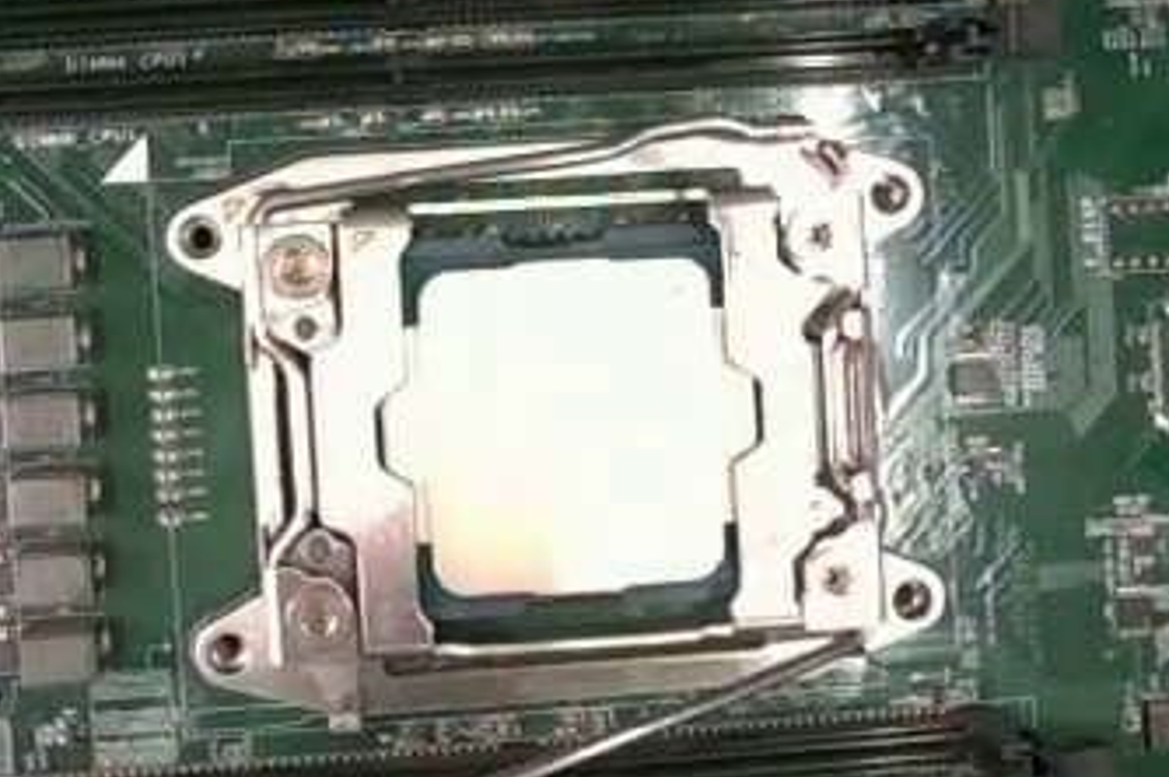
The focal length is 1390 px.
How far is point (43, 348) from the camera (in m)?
0.178
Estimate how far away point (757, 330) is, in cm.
18.3
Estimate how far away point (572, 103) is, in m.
0.187
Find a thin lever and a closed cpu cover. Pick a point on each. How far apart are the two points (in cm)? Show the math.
Thin lever: at (547, 764), depth ≈ 18.6 cm
Closed cpu cover: at (355, 491), depth ≈ 18.1 cm
Offset across the image ≈ 4.6 cm
Depth offset = 18.6 - 18.1 = 0.5 cm
Distance = sqrt(offset across the image^2 + depth offset^2) = sqrt(4.6^2 + 0.5^2) = 4.6 cm
